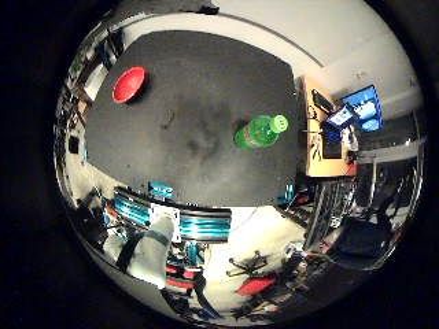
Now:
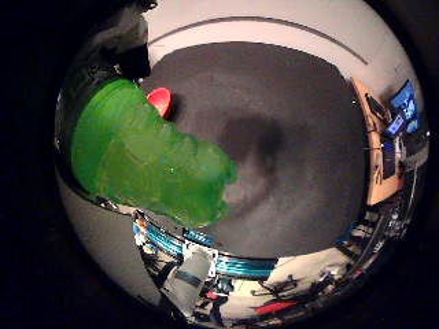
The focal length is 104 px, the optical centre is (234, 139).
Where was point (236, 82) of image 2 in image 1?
[198, 68]
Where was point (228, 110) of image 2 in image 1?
[188, 89]
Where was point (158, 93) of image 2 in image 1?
[134, 71]
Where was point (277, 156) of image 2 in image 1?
[221, 123]
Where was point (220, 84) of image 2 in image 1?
[185, 68]
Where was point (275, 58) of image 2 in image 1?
[235, 51]
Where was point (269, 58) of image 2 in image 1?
[230, 50]
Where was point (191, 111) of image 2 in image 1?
[159, 88]
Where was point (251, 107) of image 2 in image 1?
[206, 88]
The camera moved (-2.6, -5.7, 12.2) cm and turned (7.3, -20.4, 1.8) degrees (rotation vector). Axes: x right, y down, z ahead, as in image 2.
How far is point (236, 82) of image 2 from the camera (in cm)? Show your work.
Match in image 1: (198, 68)
Lens distortion: too large to triangulate
Depth by eye ≈ 36.8 cm
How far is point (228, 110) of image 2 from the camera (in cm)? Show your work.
Match in image 1: (188, 89)
Lens distortion: too large to triangulate
Depth by eye ≈ 32.8 cm
